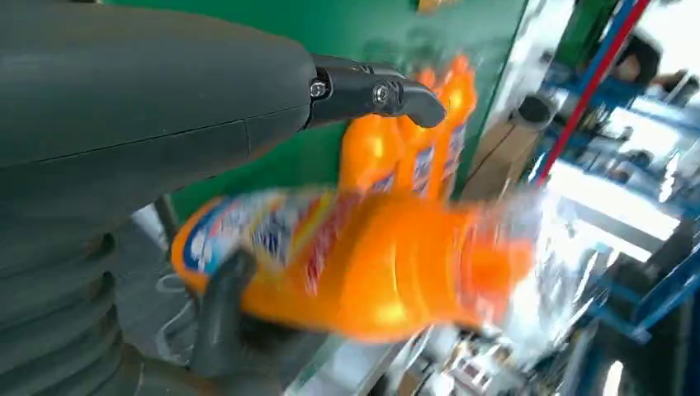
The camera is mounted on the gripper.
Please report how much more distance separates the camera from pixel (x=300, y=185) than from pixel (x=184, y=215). Estimated 118 mm.
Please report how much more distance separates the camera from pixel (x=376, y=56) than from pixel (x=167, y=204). Estimated 136 mm.
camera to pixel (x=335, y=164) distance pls It's 451 mm away.
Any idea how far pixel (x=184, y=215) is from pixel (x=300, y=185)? Best guess: 144 mm.
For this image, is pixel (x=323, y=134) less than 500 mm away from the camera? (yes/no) Yes.
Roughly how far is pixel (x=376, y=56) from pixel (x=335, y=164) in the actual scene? About 138 mm, straight-line.
